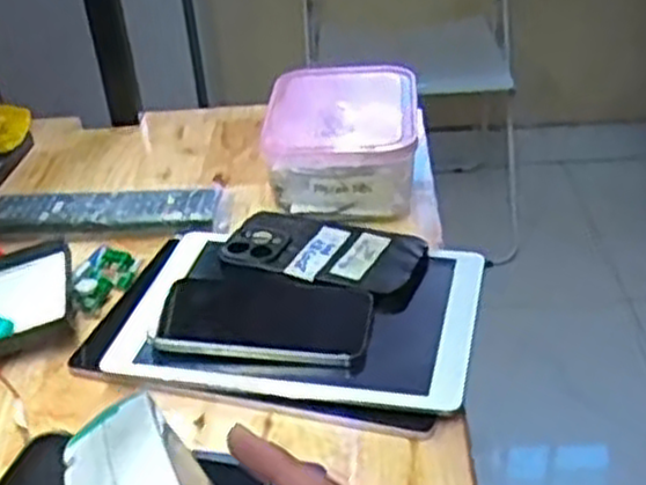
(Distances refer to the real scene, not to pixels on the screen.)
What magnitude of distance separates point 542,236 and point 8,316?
1.450m

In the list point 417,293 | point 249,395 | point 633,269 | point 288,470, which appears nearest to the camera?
point 288,470

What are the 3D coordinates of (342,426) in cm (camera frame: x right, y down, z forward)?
(1.2, 11.2, 53.8)

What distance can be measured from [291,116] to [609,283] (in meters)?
1.247

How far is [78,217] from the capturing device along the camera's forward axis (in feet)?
2.445

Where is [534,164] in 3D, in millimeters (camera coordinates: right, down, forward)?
(521, -191, 2175)

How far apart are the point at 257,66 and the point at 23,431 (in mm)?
1902

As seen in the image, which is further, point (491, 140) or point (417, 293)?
point (491, 140)

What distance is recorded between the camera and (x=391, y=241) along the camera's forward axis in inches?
26.02

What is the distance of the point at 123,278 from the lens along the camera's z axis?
2.252 feet

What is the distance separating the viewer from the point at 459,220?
211.1 cm

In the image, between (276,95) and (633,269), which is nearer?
(276,95)

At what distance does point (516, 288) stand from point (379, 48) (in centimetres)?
66.1

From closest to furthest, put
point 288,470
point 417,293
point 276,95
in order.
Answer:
point 288,470 → point 417,293 → point 276,95

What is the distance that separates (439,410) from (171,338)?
0.185 m

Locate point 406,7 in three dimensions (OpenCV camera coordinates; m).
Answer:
(0.191, -0.534, 2.010)

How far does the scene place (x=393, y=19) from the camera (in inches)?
80.59

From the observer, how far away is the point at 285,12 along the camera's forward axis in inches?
85.35

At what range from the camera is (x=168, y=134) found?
0.904 metres

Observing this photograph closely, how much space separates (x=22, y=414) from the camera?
567mm

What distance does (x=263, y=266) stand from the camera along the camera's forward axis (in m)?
0.648

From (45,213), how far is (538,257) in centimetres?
133.3

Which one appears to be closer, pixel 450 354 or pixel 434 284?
pixel 450 354
